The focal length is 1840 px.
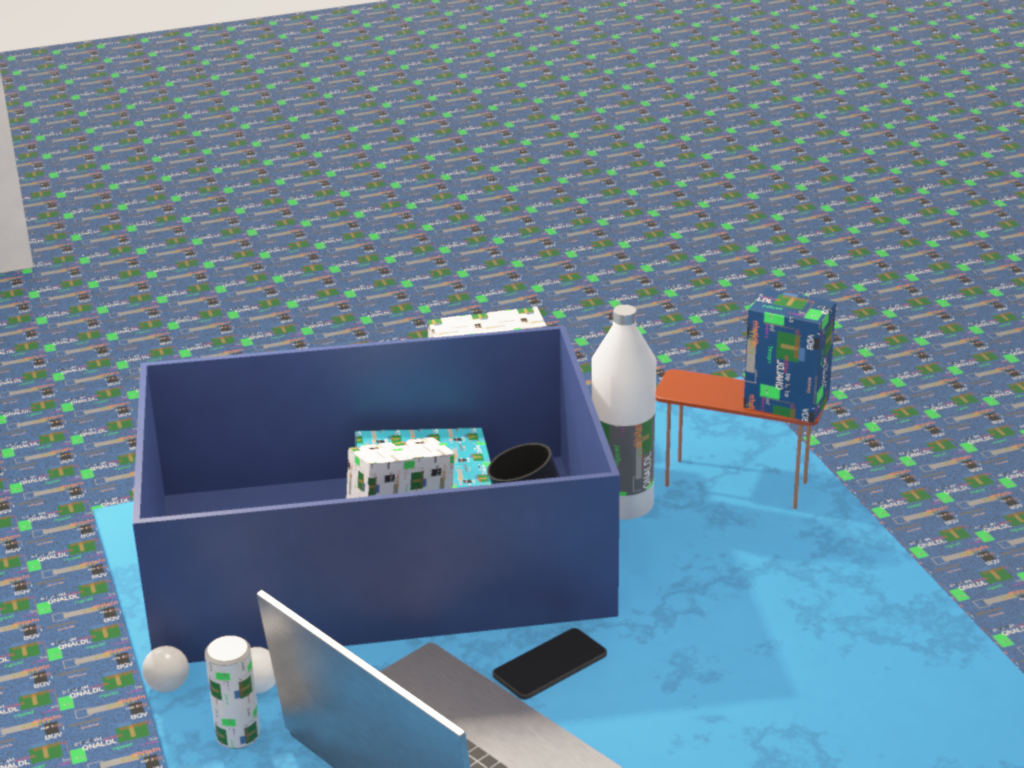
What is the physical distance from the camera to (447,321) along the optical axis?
2681 mm

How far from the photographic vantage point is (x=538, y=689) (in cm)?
227.3

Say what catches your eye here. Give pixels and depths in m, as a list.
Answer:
- ball [165,669]: 2.262 m
- phone [549,663]: 2.315 m

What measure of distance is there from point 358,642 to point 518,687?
228mm

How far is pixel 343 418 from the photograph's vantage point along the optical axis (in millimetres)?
2653

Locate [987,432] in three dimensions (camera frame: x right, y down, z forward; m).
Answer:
(1.094, 0.112, 4.241)

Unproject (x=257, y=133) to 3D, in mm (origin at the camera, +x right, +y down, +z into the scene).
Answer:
(-813, -800, 5886)

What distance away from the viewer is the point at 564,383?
2.638m

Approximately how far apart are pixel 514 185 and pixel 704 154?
0.619 meters

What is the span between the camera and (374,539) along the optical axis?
2291mm

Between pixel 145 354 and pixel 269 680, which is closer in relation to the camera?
pixel 269 680

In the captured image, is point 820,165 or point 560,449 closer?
point 560,449

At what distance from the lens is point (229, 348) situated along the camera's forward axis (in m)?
4.661

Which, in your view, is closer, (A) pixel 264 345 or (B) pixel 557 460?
(B) pixel 557 460

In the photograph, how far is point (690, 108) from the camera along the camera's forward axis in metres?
5.994

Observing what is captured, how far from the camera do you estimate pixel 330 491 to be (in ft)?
8.771

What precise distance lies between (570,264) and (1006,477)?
4.718 ft

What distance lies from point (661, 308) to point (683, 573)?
236.0cm
